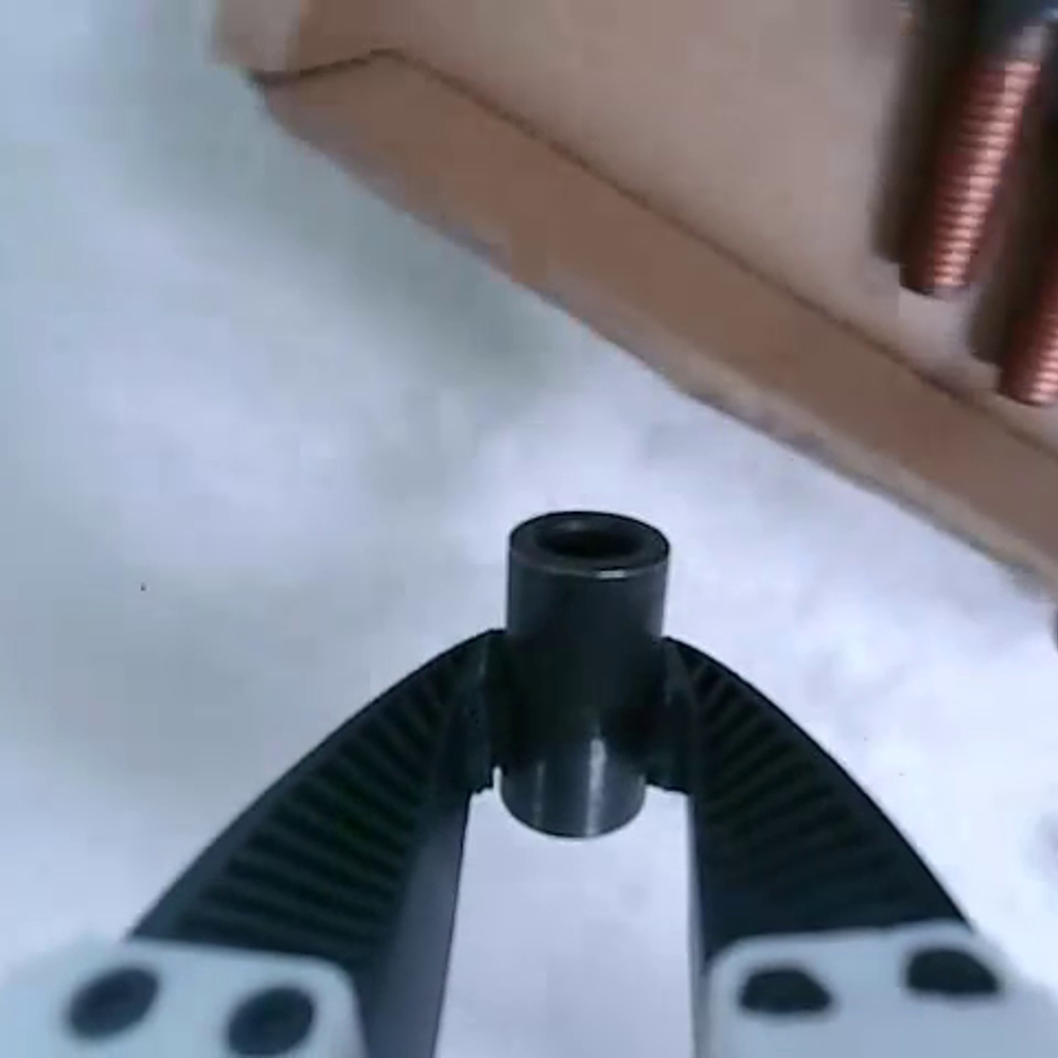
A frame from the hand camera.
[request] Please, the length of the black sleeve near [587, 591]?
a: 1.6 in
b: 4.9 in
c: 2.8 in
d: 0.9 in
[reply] a
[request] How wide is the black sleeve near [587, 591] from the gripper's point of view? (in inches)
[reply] 0.7 in
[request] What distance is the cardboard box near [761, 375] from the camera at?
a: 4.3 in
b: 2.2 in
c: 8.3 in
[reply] a
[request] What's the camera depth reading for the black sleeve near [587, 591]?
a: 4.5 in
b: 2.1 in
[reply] a
